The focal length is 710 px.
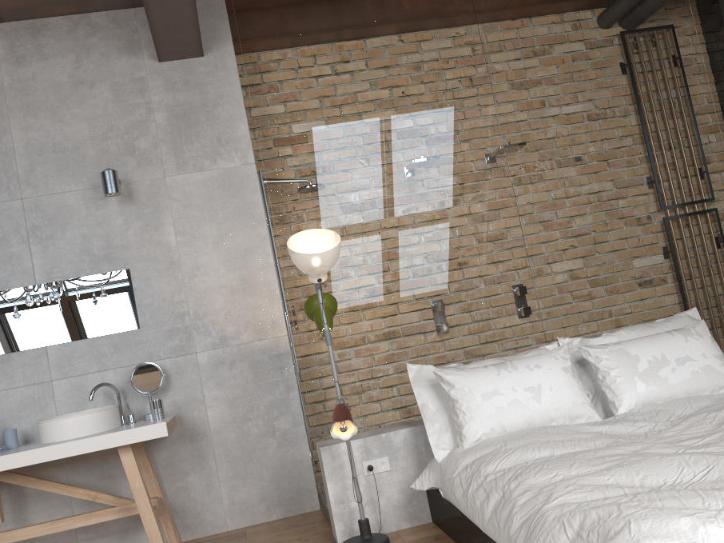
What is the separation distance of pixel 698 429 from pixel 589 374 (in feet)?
2.71

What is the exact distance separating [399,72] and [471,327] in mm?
1534

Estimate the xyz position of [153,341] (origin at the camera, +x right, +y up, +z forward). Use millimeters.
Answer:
(-1286, -430, 4353)

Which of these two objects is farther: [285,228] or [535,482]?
[285,228]

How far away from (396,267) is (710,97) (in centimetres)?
228

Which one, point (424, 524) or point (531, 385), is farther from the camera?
point (424, 524)

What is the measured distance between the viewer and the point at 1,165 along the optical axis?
14.2ft

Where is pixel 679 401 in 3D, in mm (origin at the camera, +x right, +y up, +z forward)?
(1510, -620, 3394)

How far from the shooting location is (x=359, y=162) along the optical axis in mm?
4039

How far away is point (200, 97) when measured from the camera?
4.57 meters

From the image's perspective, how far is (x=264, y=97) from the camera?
13.1 feet

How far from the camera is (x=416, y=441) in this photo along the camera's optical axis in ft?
12.2

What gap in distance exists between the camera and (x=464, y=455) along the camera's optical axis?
323 centimetres

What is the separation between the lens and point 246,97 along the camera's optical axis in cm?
506

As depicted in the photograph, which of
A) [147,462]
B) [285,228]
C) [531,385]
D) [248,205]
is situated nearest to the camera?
[531,385]

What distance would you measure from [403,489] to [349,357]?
0.75 m

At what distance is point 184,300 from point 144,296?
9.8 inches

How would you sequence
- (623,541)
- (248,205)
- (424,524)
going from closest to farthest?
(623,541) < (424,524) < (248,205)

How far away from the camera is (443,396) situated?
11.8 ft

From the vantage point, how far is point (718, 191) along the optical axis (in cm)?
439

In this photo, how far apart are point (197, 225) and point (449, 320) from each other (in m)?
1.70

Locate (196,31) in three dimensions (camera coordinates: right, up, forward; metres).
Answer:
(-1.01, 1.46, 4.32)

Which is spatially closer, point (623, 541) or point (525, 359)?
point (623, 541)
